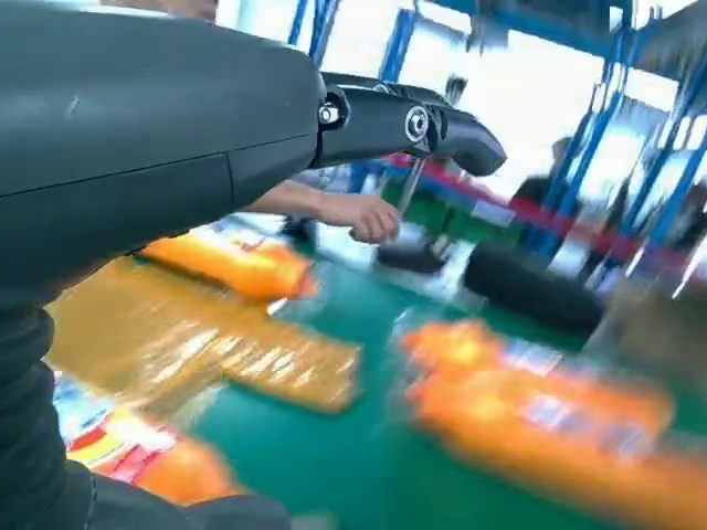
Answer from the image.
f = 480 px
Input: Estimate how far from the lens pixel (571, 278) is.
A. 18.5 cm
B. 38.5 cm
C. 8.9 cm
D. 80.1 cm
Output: D
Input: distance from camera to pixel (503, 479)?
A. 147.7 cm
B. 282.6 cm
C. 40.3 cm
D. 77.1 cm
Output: C
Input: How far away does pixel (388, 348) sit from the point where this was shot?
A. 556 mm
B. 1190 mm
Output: A
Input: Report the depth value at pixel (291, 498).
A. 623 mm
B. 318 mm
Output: B
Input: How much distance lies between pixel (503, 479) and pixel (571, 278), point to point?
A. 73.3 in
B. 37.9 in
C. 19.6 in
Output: C
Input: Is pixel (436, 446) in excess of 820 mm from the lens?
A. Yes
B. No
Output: B
